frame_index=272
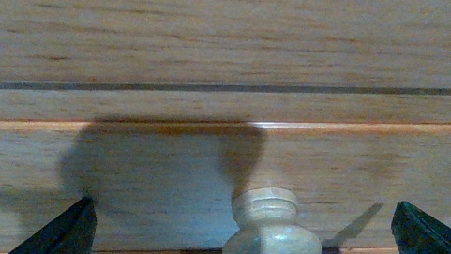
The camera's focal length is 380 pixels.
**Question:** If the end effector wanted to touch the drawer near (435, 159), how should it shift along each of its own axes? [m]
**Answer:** Right 0.048 m; up 0.018 m; forward 0.000 m

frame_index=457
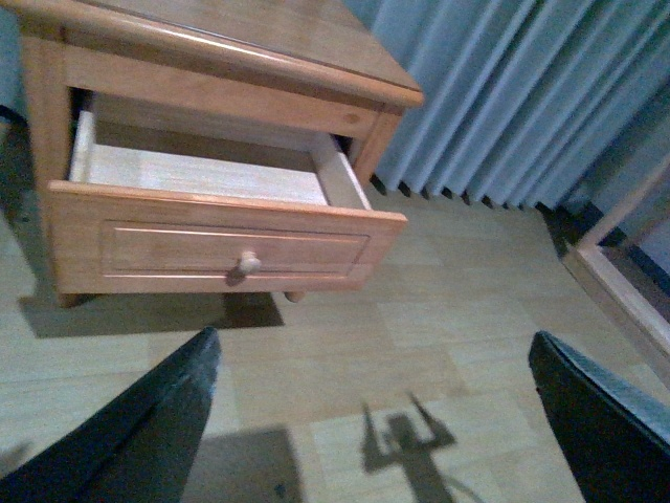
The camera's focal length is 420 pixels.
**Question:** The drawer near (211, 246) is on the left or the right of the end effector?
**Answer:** Left

